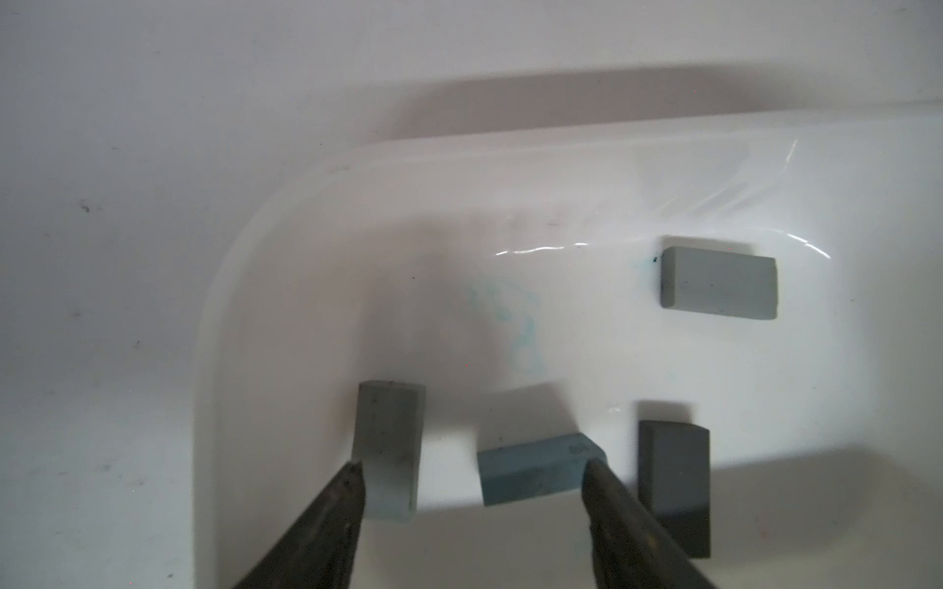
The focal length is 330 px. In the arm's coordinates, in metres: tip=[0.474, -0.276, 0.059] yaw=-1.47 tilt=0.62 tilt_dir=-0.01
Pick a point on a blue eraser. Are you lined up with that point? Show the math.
Blue eraser: pixel (536, 472)
Where the gripper would land if it went straight down: (462, 437)
Error right in the image ≈ 0.024 m
Error up in the image ≈ -0.007 m
Image right, in the arm's axes = (cos(yaw), sin(yaw)) = (cos(-1.47), sin(-1.47)) = (0.101, -0.995)
Image up, in the arm's axes = (-sin(yaw), cos(yaw)) = (0.995, 0.101)
Move = error right · image right + error up · image up = 0.024 · (0.101, -0.995) + (-0.007) · (0.995, 0.101) = (-0.005, -0.025) m
Goal = tip + move = (0.474, -0.276) + (-0.005, -0.025) = (0.469, -0.301) m
Length of the move = √((-0.005)² + (-0.025)²) = 0.025 m
Lined up (within 0.02 m)? 0.025 ≥ 0.02, so no
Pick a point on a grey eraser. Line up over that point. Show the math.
Grey eraser: pixel (389, 448)
Where the gripper would land if it went straight down: (462, 437)
Error right in the image ≈ -0.027 m
Error up in the image ≈ 0.001 m
Image right, in the arm's axes = (cos(yaw), sin(yaw)) = (cos(-1.47), sin(-1.47)) = (0.101, -0.995)
Image up, in the arm's axes = (-sin(yaw), cos(yaw)) = (0.995, 0.101)
Move = error right · image right + error up · image up = -0.027 · (0.101, -0.995) + 0.001 · (0.995, 0.101) = (-0.002, 0.027) m
Goal = tip + move = (0.474, -0.276) + (-0.002, 0.027) = (0.472, -0.249) m
Length of the move = √((-0.002)² + 0.027²) = 0.027 m
Lined up to begin with (within 0.02 m)? 0.027 ≥ 0.02, so no
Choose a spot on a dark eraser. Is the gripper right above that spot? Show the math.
Dark eraser: pixel (673, 485)
Where the gripper would land if it went straight down: (462, 437)
Error right in the image ≈ 0.079 m
Error up in the image ≈ -0.015 m
Image right, in the arm's axes = (cos(yaw), sin(yaw)) = (cos(-1.47), sin(-1.47)) = (0.101, -0.995)
Image up, in the arm's axes = (-sin(yaw), cos(yaw)) = (0.995, 0.101)
Move = error right · image right + error up · image up = 0.079 · (0.101, -0.995) + (-0.015) · (0.995, 0.101) = (-0.007, -0.080) m
Goal = tip + move = (0.474, -0.276) + (-0.007, -0.080) = (0.467, -0.356) m
Length of the move = √((-0.007)² + (-0.080)²) = 0.080 m
Lined up (within 0.02 m)? 0.080 ≥ 0.02, so no
